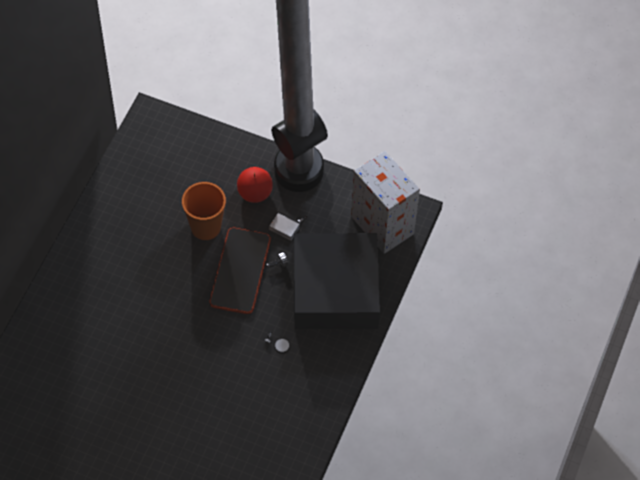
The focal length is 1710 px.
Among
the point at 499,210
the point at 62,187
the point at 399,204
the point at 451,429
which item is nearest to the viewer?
the point at 399,204

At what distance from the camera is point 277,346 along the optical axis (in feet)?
9.479

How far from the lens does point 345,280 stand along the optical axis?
288.6 centimetres

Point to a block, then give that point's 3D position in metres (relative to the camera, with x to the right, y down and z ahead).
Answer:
(284, 226), at (-0.062, -0.024, 2.989)

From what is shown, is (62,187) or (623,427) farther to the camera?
(623,427)

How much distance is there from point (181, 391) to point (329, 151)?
1.145 metres

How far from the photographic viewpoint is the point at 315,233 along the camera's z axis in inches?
115.33

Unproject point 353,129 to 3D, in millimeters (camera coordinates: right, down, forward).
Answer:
(77, -253, 3899)

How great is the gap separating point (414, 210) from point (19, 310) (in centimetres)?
69.7

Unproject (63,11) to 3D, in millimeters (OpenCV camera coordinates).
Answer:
(-425, -378, 2823)

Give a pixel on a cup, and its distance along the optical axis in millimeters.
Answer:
(204, 209), 2998 millimeters

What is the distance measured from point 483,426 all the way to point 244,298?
0.829 m

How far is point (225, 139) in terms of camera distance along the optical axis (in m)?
3.092

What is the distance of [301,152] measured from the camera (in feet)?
9.615

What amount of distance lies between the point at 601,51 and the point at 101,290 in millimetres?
1591

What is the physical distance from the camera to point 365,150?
152.42 inches

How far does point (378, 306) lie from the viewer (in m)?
2.863

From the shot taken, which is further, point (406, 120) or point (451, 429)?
point (406, 120)

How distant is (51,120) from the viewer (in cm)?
295.0
